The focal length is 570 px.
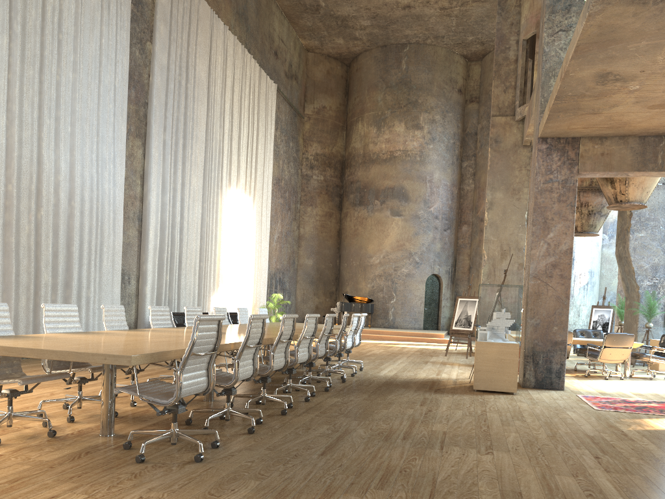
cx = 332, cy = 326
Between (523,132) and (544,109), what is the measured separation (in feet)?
23.3

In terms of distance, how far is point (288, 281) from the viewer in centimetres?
2278

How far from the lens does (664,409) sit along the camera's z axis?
7.36m

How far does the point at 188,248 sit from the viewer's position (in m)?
14.3

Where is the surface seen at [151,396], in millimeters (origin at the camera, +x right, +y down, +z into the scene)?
(-1245, 481, 3928)

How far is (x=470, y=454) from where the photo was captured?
4545mm

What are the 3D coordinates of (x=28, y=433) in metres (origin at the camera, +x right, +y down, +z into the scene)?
(-2.41, 0.85, 4.52)

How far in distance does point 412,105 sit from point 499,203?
883 cm

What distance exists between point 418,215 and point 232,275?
8943 mm

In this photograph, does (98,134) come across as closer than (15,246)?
No

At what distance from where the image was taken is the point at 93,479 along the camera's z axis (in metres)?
3.48

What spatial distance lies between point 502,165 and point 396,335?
24.0 feet

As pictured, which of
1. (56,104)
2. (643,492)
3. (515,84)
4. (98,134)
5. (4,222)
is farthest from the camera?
(515,84)

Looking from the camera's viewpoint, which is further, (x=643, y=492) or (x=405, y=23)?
(x=405, y=23)

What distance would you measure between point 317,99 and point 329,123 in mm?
1063

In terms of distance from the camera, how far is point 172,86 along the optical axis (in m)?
13.1

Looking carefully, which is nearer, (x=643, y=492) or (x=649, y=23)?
(x=643, y=492)

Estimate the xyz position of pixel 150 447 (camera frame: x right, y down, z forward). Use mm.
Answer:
(-1365, 907, 4292)

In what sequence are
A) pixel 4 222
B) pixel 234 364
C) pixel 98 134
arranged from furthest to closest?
pixel 98 134 → pixel 4 222 → pixel 234 364

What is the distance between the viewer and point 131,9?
11.8 meters

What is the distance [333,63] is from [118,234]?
16.2 meters

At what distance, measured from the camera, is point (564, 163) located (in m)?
8.68

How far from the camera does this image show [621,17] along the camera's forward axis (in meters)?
5.14
